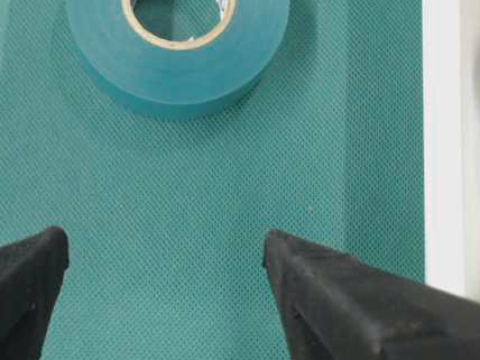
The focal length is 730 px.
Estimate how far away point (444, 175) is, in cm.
20.6
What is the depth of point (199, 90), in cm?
23.1
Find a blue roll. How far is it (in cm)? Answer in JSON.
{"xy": [162, 77], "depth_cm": 23.0}
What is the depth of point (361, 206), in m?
0.246
